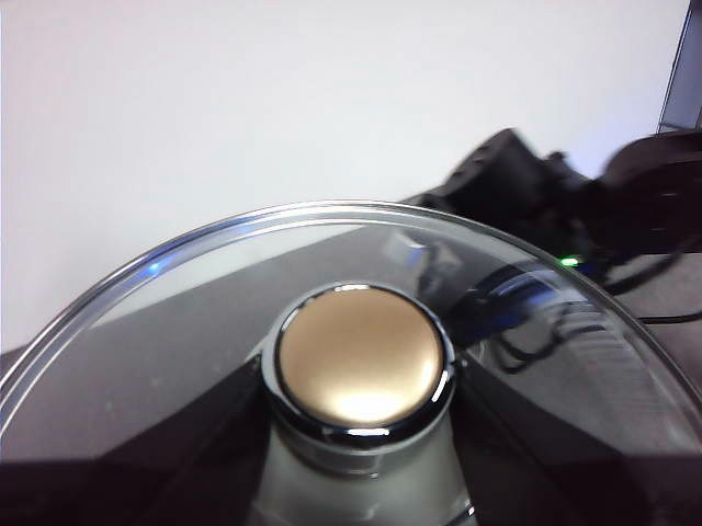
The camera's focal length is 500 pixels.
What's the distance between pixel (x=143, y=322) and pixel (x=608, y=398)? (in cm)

They're about 16.3 centimeters apart.

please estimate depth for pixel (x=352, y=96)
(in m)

0.903 meters from the camera.

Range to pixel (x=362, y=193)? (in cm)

Its depth is about 101.5 centimeters.

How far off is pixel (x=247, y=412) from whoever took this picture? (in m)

It's 0.101 meters away.

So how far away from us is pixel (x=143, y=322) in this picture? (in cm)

About 18.0 centimeters.

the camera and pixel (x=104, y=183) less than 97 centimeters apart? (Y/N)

Y

